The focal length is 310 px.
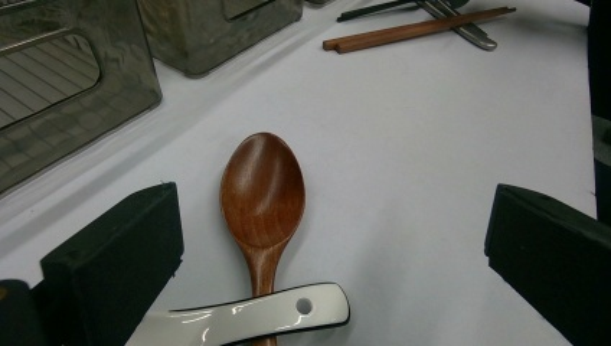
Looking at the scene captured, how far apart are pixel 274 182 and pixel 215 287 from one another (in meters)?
0.057

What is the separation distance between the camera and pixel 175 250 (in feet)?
0.275

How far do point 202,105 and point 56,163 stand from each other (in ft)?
0.289

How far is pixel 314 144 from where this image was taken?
0.200 m

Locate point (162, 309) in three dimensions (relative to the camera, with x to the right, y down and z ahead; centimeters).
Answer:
(-5.9, 5.6, 12.8)

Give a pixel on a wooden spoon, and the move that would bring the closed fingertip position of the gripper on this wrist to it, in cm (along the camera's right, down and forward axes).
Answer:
(262, 188), offset (-3.1, 0.0, 4.5)

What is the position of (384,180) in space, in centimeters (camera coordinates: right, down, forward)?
(4.7, 0.5, 18.7)

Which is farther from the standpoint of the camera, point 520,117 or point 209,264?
point 520,117

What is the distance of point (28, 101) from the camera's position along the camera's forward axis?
0.619 feet

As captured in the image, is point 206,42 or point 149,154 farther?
point 206,42

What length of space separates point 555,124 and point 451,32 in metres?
0.149

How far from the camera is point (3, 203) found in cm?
15.0

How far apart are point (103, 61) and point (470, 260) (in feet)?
0.708

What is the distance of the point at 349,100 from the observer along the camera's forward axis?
23.5 cm

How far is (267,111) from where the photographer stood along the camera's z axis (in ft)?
0.710

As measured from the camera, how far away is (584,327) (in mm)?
60

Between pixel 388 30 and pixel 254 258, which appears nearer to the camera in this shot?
pixel 254 258

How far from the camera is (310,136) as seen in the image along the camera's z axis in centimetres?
20.5
